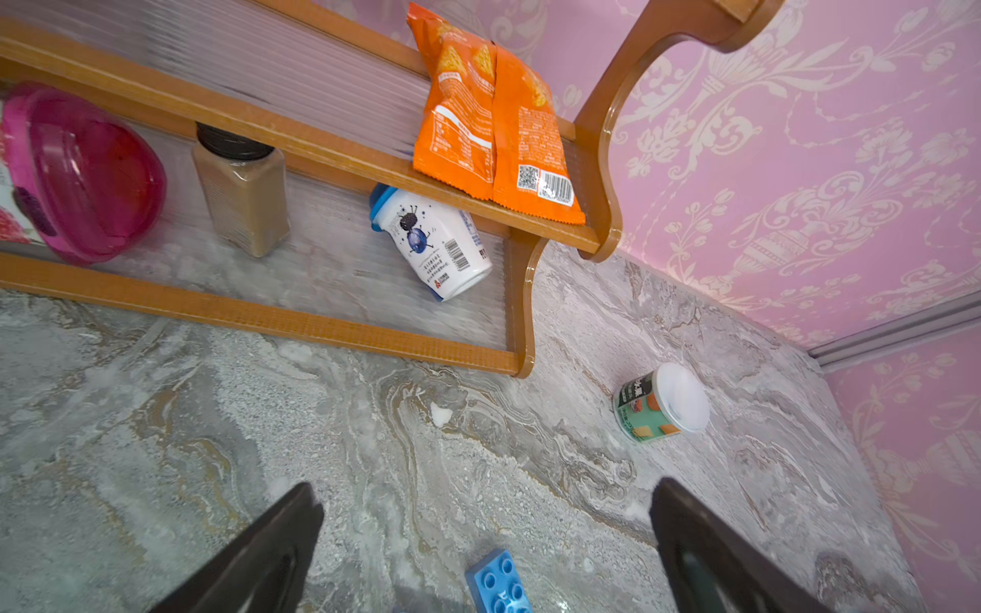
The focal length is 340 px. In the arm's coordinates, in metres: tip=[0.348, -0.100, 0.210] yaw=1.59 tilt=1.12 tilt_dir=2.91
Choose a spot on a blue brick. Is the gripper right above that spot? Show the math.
Blue brick: pixel (498, 584)
Spot straight below the gripper: (360, 527)
Error right in the image ≈ 0.098 m
Error up in the image ≈ -0.033 m
Image right, in the arm's axes = (cos(yaw), sin(yaw)) = (cos(1.59), sin(1.59)) = (-0.019, 1.000)
Image up, in the arm's axes = (-sin(yaw), cos(yaw)) = (-1.000, -0.019)
Move = error right · image right + error up · image up = 0.098 · (-0.019, 1.000) + (-0.033) · (-1.000, -0.019) = (0.031, 0.099) m
Target = tip + move = (0.348, -0.100) + (0.031, 0.099) = (0.379, -0.001) m
Distance to move = √(0.031² + 0.099²) = 0.104 m
Lined up (within 0.02 m)? 0.104 ≥ 0.02, so no
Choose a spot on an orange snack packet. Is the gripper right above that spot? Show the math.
Orange snack packet: pixel (533, 186)
Spot straight below the gripper: (360, 527)
Error right in the image ≈ 0.053 m
Error up in the image ≈ 0.185 m
Image right, in the arm's axes = (cos(yaw), sin(yaw)) = (cos(1.59), sin(1.59)) = (-0.019, 1.000)
Image up, in the arm's axes = (-sin(yaw), cos(yaw)) = (-1.000, -0.019)
Move = error right · image right + error up · image up = 0.053 · (-0.019, 1.000) + 0.185 · (-1.000, -0.019) = (-0.186, 0.049) m
Target = tip + move = (0.348, -0.100) + (-0.186, 0.049) = (0.162, -0.051) m
Distance to move = √((-0.186)² + 0.049²) = 0.192 m
Lined up (within 0.02 m)? 0.192 ≥ 0.02, so no
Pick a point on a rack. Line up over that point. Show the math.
Rack: pixel (138, 92)
Spot straight below the gripper: (360, 527)
Error right in the image ≈ -0.159 m
Error up in the image ≈ 0.159 m
Image right, in the arm's axes = (cos(yaw), sin(yaw)) = (cos(1.59), sin(1.59)) = (-0.019, 1.000)
Image up, in the arm's axes = (-sin(yaw), cos(yaw)) = (-1.000, -0.019)
Move = error right · image right + error up · image up = -0.159 · (-0.019, 1.000) + 0.159 · (-1.000, -0.019) = (-0.156, -0.162) m
Target = tip + move = (0.348, -0.100) + (-0.156, -0.162) = (0.192, -0.262) m
Distance to move = √((-0.156)² + (-0.162)²) = 0.225 m
Lined up before the move (within 0.02 m)? 0.225 ≥ 0.02, so no
